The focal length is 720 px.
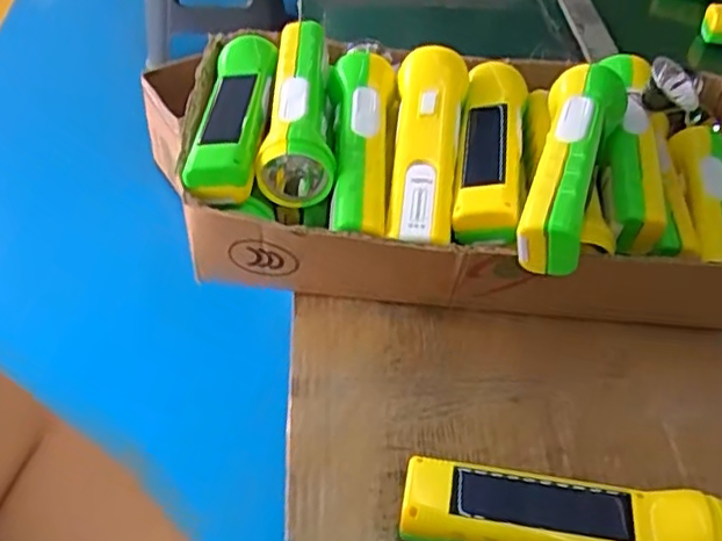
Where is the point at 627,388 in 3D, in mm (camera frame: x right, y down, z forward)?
(175, 77, 475)

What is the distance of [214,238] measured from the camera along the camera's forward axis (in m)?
0.47

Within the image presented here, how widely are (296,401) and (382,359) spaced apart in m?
0.07

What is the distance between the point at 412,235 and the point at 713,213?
234 millimetres

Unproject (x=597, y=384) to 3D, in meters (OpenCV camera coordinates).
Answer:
(0.154, 0.075, 0.473)

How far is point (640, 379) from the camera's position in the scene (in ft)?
1.58

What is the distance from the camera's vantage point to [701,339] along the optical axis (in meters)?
0.51

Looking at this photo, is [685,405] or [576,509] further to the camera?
[685,405]

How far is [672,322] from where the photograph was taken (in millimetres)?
506

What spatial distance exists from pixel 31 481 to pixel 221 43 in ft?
1.21

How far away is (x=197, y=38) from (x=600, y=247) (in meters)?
1.39

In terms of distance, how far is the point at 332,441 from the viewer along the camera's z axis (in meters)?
0.43

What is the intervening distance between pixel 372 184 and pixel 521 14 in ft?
1.43

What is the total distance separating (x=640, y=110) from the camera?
0.53 m

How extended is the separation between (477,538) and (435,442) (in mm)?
77

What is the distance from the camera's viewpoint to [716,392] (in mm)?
474

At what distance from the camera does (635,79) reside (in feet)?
1.75

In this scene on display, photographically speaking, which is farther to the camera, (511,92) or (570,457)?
(511,92)

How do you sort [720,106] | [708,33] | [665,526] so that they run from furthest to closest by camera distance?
[708,33] > [720,106] > [665,526]

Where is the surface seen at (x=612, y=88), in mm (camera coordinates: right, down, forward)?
(180, -130, 518)

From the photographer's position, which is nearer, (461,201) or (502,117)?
(461,201)

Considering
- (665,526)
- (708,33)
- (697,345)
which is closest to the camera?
(665,526)

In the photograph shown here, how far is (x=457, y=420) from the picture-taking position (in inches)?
17.65
